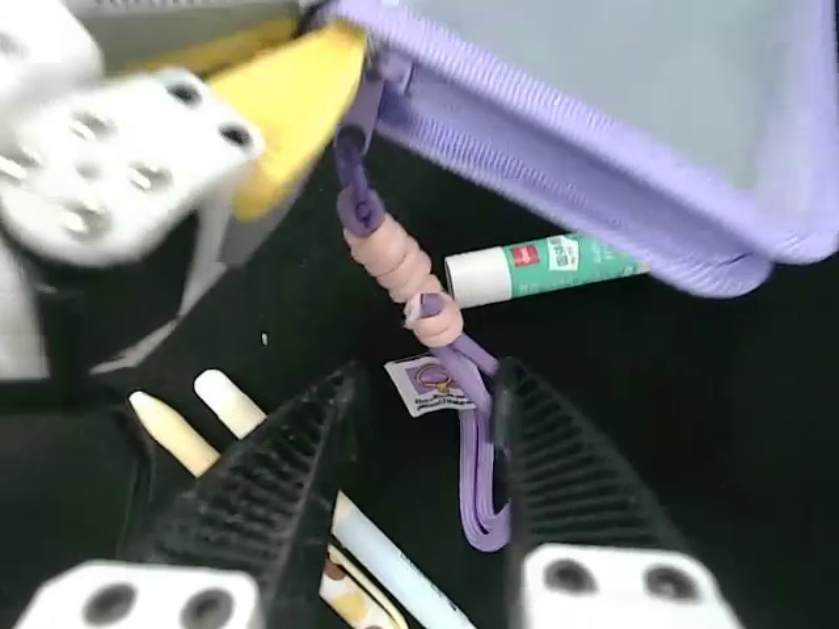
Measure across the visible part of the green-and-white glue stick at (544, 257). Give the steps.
Real size ≈ 1.9 cm
Endpoints: (541, 239), (550, 290)
Apparent size = √((550 − 541)² + (290 − 239)²) = 52 px
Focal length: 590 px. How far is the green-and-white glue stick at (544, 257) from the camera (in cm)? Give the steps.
Depth = focal length × real size / apparent size = 590 × 1.9 / 52 = 21.6 cm
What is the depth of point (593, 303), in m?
0.23
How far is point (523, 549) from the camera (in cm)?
8.2
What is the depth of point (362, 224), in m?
0.14
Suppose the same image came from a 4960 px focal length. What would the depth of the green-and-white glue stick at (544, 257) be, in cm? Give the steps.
Depth = focal length × real size / apparent size = 4960 × 1.9 / 52 = 181.2 cm
